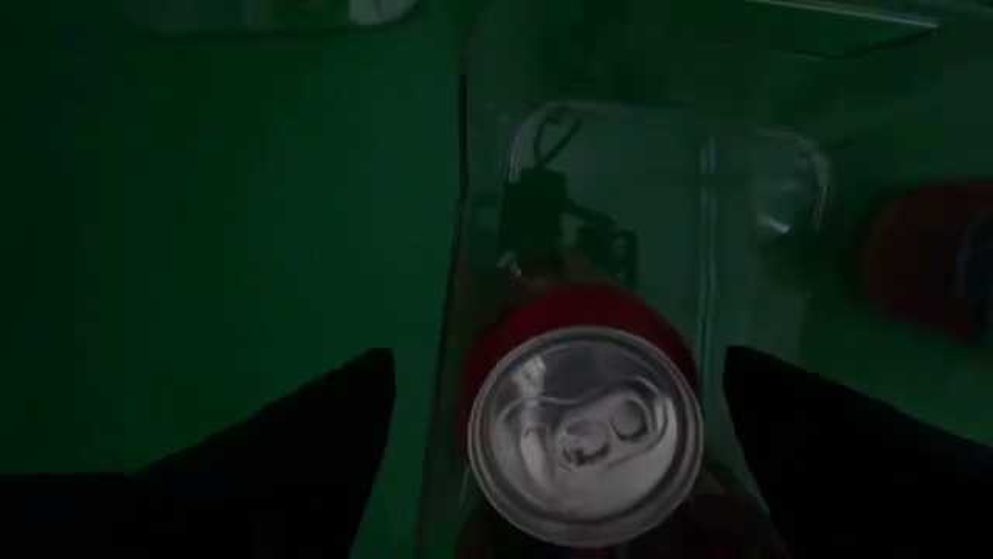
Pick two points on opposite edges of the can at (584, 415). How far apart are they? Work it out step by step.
True size ≈ 5.4 cm
Edge pixels: (466, 434), (695, 399)
Apparent size = √((695 − 466)² + (434 − 399)²) = 232 px
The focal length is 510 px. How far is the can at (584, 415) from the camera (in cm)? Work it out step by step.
Depth = focal length × true size ÷ apparent size = 510 × 5.4 ÷ 232 = 11.9 cm
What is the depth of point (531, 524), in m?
0.12
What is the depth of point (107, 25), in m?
0.24
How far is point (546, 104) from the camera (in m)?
0.23
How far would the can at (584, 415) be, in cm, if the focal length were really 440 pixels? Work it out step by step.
Depth = focal length × true size ÷ apparent size = 440 × 5.4 ÷ 232 = 10.2 cm
